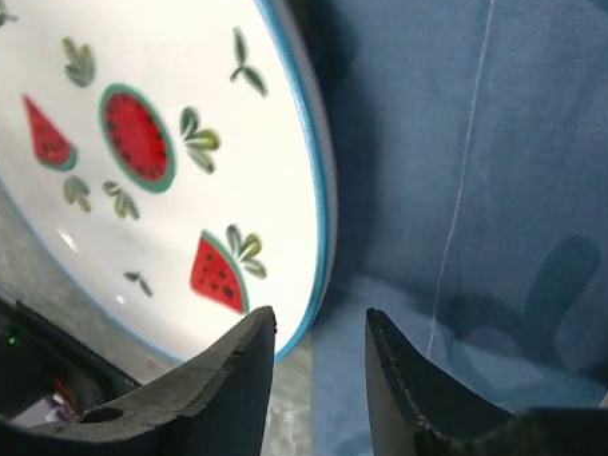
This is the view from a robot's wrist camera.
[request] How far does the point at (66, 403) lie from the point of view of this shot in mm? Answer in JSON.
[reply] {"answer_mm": 441}
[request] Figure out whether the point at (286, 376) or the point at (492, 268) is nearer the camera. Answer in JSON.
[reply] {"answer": "point at (492, 268)"}
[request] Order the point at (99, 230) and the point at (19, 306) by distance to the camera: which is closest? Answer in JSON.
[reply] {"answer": "point at (99, 230)"}
